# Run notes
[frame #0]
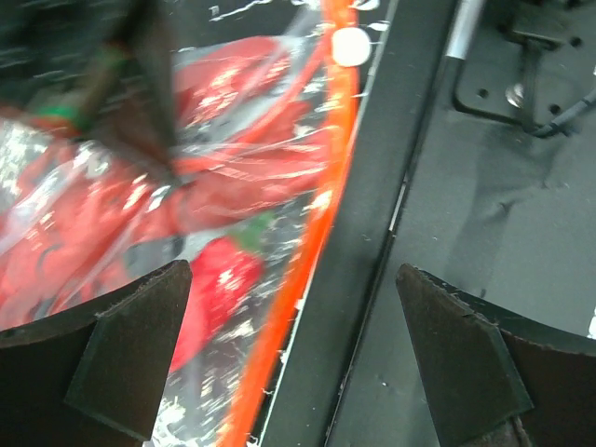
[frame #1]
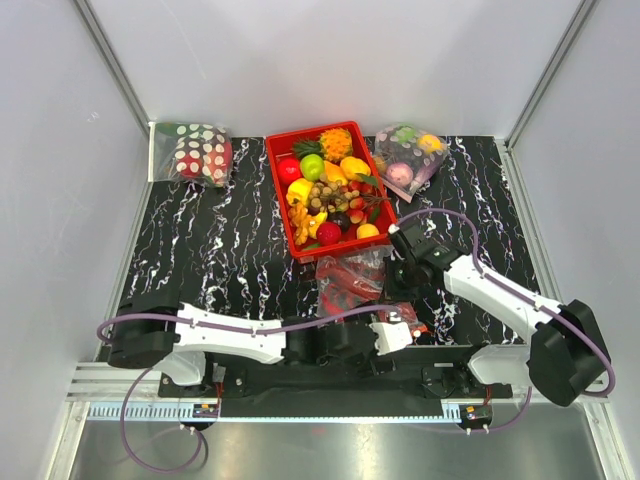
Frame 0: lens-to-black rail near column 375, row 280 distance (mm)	236
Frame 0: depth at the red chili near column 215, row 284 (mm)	238
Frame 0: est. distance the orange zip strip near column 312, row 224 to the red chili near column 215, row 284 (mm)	74
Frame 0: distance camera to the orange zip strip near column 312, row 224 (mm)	237
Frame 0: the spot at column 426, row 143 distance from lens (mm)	227
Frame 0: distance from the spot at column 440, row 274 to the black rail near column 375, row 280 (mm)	40
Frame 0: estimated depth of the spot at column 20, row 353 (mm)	60
